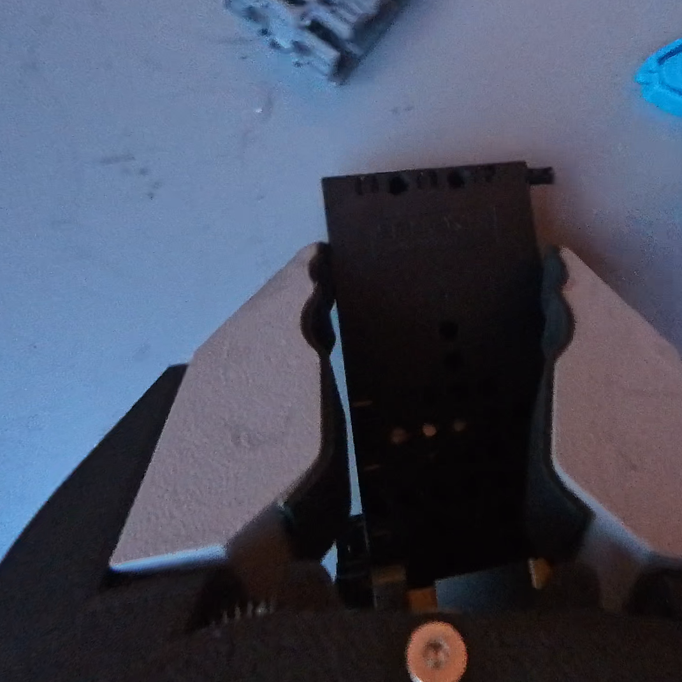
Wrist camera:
1. How far back from the lens is the point at x=283, y=10 (centimeters)?
About 14.0 centimeters
2. From this vantage point, how far off is the point at x=474, y=157 (centimeters)?
About 15.7 centimeters
3. Compute the norm of the vector from the point at x=649, y=343 to the point at x=292, y=343. Report lengths in centimeters.
About 6.7 centimeters
4. Guess how far the point at x=243, y=362 is from the lens. Report lengths in centimeters.
About 9.7 centimeters
5. From this vantage point, how far off is the point at x=366, y=255 (centimeters)?
About 13.3 centimeters
6. Give the depth of the point at x=7, y=265 relative to the camera. Report lengths in centimeters.
About 16.3 centimeters
7. Any idea how far the point at x=243, y=362 is from the point at x=474, y=157 (centimeters)?
About 10.6 centimeters
8. Distance of the point at x=649, y=343 from the lens (centimeters)?
About 8.7 centimeters
